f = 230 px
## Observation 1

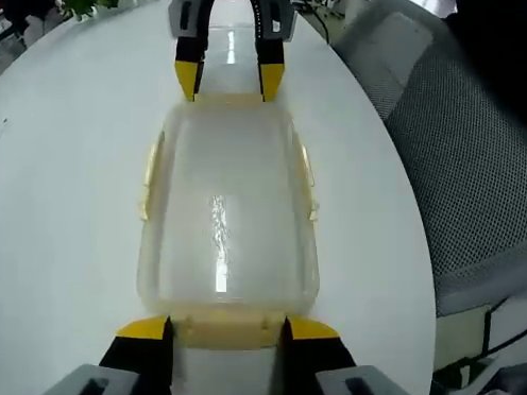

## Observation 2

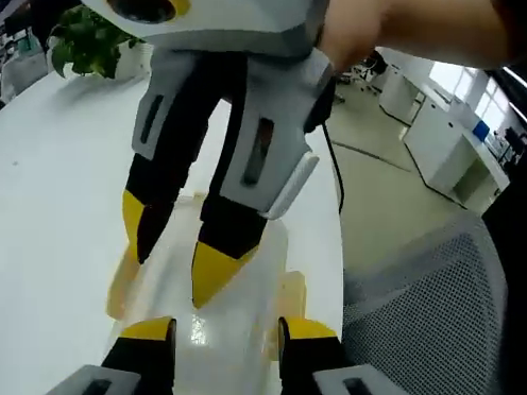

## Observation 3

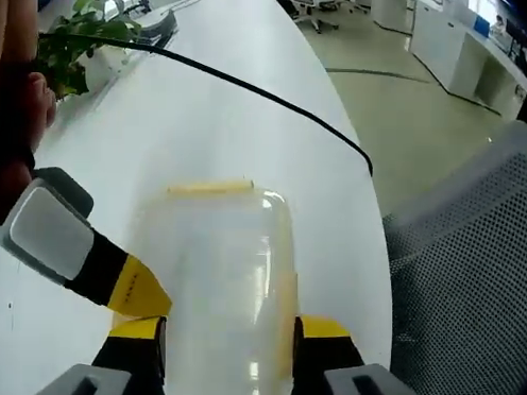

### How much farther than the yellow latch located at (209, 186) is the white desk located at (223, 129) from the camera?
around 1.6 inches

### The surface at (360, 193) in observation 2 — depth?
around 67.2 inches

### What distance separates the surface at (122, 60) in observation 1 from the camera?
around 9.7 inches

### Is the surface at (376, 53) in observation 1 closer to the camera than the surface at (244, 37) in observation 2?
no

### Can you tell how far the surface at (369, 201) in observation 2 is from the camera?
around 65.5 inches

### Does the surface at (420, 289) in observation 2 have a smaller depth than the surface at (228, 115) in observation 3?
yes

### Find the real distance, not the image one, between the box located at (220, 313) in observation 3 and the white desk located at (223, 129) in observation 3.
around 8.7 inches

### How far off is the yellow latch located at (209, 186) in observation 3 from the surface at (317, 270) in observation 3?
around 5.6 inches

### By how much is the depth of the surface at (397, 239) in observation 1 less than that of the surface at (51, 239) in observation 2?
1.1 inches

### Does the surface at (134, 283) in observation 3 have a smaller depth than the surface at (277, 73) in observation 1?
yes

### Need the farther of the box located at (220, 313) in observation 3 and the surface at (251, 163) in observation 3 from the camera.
the surface at (251, 163) in observation 3

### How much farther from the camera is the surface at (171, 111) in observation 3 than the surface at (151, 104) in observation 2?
8.9 inches

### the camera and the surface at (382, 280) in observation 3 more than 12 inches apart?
no

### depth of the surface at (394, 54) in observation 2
around 102.4 inches

